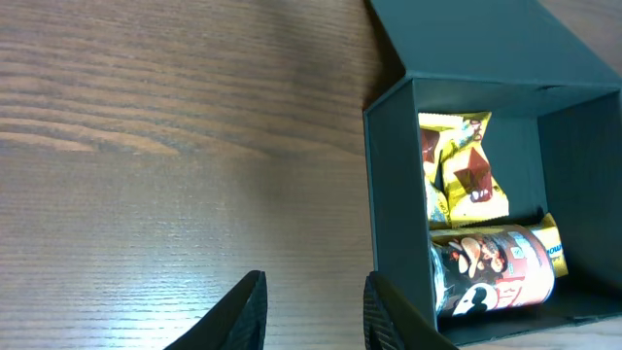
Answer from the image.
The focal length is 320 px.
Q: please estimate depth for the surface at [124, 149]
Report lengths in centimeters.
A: 24.3 centimeters
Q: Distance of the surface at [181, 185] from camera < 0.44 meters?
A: Yes
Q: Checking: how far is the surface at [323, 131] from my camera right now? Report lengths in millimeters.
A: 283 millimeters
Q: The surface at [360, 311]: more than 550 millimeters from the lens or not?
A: No
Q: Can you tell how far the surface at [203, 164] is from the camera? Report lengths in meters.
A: 0.255 meters
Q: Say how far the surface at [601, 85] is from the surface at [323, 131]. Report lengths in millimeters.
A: 230 millimeters
